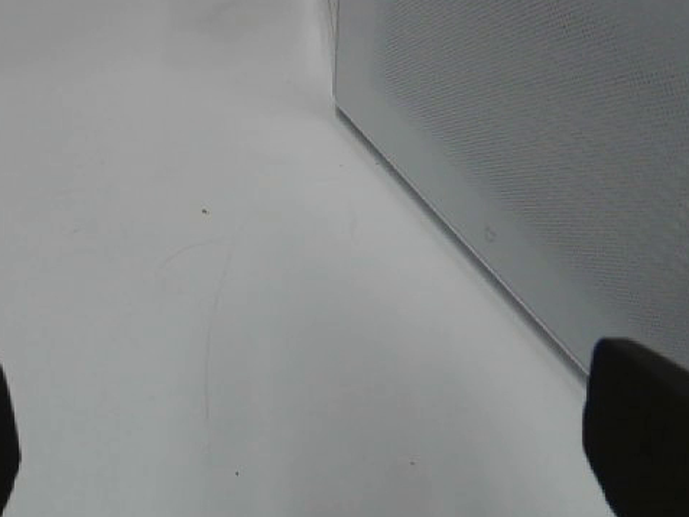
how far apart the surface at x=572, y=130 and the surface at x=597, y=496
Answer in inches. Approximately 7.2 inches.
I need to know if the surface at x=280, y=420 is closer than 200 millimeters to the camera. No.
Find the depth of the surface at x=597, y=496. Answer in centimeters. Approximately 37.4 centimeters.
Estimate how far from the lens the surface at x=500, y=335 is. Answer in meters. Approximately 0.432 meters.
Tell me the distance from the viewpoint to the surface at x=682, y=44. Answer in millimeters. Approximately 278 millimeters.
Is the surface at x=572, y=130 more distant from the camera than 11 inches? Yes.
